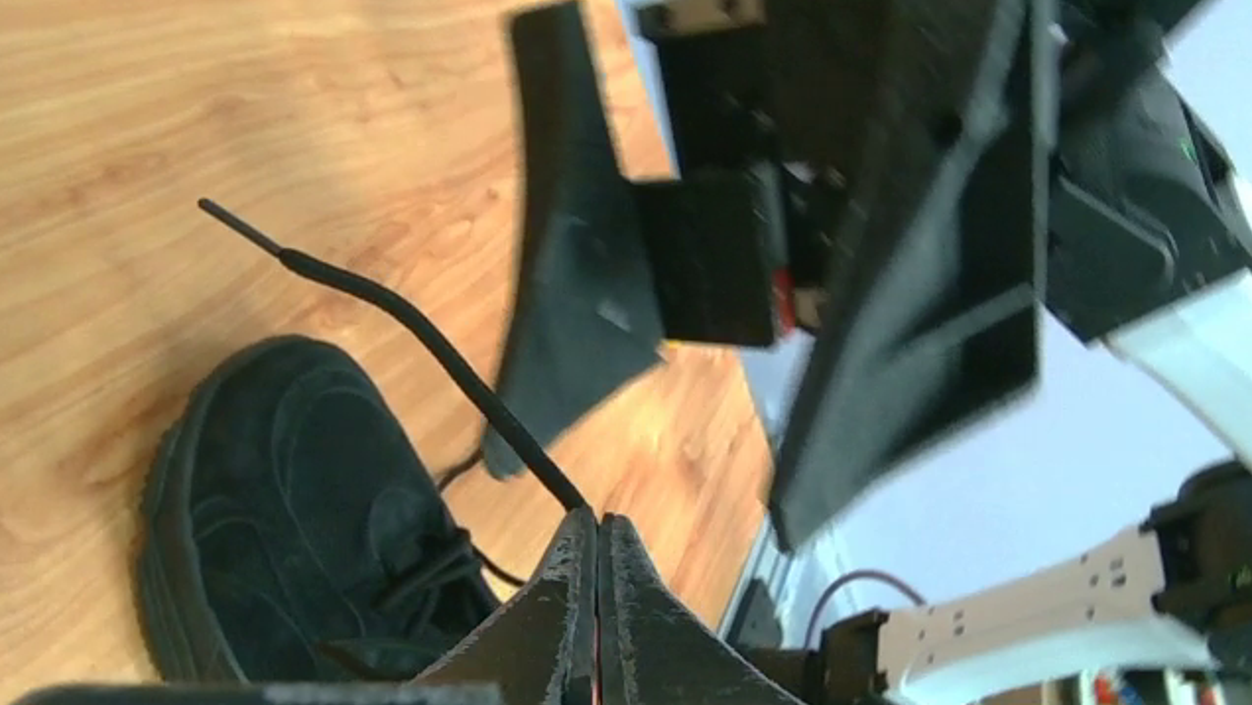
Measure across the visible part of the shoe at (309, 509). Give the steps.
Real size: about 10.0 cm
Edge pixels: (142, 509), (445, 509)
Size in pixels = 445 - 142 = 303 px
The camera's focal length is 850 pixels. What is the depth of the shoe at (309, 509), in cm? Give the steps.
Distance from the camera = focal length * real size / size in pixels = 850 * 10.0 / 303 = 28.1 cm
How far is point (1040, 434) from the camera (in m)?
0.805
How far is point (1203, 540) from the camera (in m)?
0.419
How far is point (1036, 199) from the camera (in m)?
0.171
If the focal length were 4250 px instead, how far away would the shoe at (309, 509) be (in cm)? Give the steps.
Distance from the camera = focal length * real size / size in pixels = 4250 * 10.0 / 303 = 140.3 cm
